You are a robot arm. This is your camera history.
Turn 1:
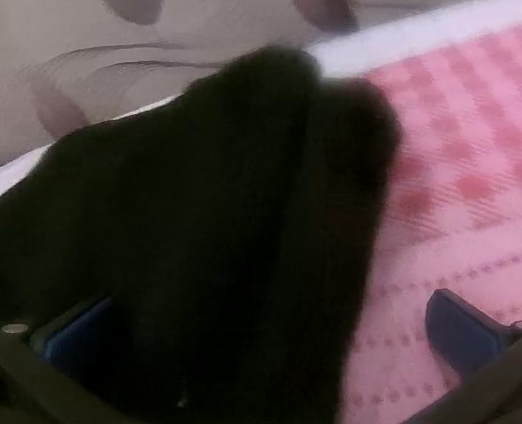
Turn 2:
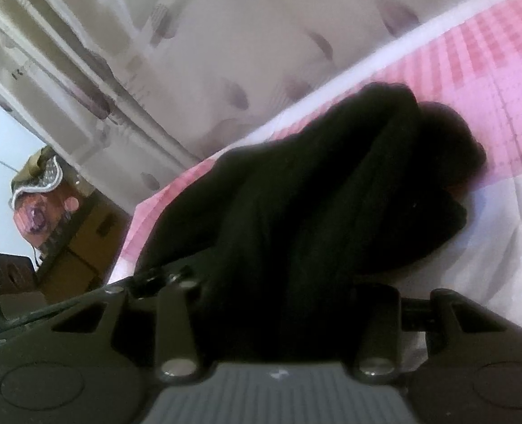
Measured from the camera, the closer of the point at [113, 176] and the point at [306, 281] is the point at [306, 281].
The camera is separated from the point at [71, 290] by 93.2 cm.
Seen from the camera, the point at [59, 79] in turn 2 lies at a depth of 73.5 cm.
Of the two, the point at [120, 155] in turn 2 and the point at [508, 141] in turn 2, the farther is the point at [120, 155] in turn 2.
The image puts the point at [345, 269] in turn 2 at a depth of 9.6 cm.
